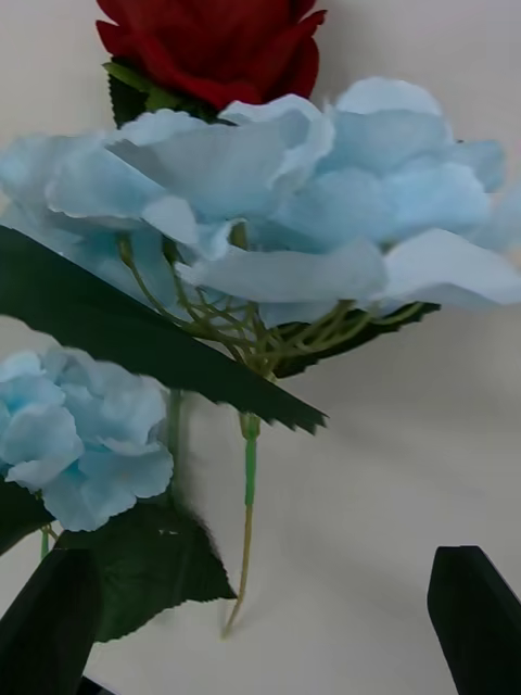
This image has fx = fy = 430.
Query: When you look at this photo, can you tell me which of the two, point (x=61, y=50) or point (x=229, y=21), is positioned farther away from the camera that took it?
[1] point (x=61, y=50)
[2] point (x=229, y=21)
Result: 1
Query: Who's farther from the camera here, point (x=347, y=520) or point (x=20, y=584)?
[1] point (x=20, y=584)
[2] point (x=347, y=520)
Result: 1
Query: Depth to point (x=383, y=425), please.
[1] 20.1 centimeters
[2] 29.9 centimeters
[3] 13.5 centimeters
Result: 1
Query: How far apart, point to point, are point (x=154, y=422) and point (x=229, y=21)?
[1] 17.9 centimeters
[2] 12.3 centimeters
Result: 1
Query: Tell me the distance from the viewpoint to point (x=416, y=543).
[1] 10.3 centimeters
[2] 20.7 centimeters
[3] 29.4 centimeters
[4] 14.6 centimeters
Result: 2
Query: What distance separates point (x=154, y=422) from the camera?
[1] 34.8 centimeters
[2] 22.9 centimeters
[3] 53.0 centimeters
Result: 2
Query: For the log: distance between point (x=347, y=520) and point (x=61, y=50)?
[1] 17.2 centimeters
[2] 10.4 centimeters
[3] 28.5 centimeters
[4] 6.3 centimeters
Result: 3
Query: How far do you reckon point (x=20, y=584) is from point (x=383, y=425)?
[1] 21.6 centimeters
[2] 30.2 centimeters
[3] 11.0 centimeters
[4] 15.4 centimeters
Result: 2
